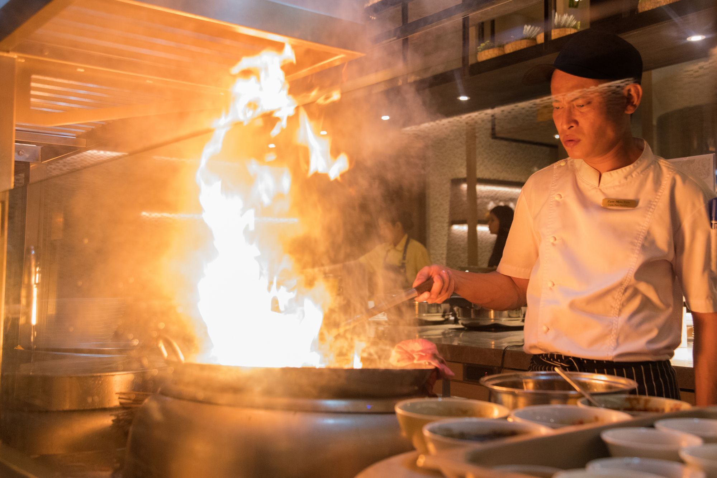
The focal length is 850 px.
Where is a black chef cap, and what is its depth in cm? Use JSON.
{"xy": [591, 59], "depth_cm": 178.9}
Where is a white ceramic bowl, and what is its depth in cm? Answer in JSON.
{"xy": [474, 432], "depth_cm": 105.3}
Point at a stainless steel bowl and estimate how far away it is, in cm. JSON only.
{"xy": [550, 387], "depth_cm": 129.1}
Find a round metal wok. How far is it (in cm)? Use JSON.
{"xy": [296, 381], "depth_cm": 142.3}
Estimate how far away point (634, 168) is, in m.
1.889
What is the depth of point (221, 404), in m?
1.452
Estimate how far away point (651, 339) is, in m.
1.813
